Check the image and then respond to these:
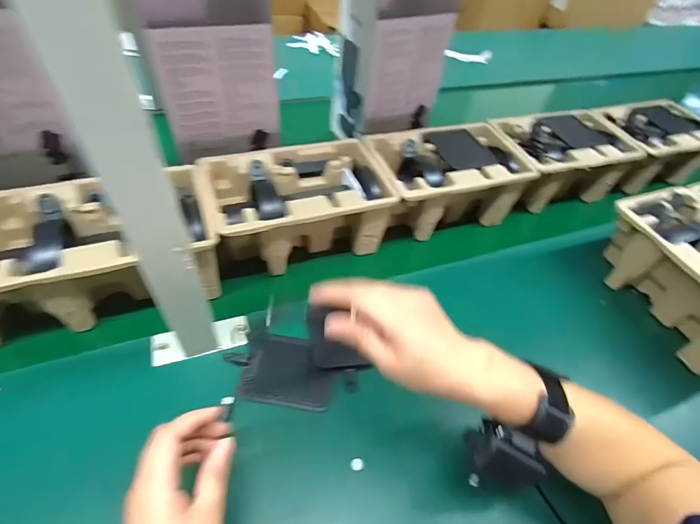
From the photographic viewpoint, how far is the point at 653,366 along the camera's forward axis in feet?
1.608

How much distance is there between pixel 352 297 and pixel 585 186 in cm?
59.3

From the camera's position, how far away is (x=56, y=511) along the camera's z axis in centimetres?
36.3

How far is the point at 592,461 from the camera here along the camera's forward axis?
309mm

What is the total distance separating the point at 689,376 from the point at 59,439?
2.375 ft

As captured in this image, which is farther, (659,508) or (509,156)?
(509,156)

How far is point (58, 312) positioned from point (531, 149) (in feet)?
2.138

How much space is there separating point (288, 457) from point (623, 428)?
32.4cm

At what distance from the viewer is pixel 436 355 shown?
284 mm

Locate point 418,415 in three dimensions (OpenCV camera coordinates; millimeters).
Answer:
(79, 177, 436)

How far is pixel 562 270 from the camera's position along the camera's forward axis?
0.578 m

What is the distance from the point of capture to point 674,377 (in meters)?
0.475

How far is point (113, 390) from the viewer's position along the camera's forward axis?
0.439 meters

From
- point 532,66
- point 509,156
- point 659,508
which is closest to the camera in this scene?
point 659,508

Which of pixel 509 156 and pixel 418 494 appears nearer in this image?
pixel 418 494

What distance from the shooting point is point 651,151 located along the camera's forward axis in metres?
0.640

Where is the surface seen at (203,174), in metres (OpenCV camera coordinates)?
(-0.178, -0.106, 0.475)

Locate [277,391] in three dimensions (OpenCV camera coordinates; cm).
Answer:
(-8.2, 14.7, 43.4)

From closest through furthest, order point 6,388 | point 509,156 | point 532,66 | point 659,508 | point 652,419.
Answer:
point 659,508 → point 6,388 → point 652,419 → point 509,156 → point 532,66

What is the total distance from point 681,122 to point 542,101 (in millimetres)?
1899

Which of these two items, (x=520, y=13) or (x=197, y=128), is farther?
(x=520, y=13)

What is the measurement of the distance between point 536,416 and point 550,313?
1.136 feet

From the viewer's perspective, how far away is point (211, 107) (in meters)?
0.530
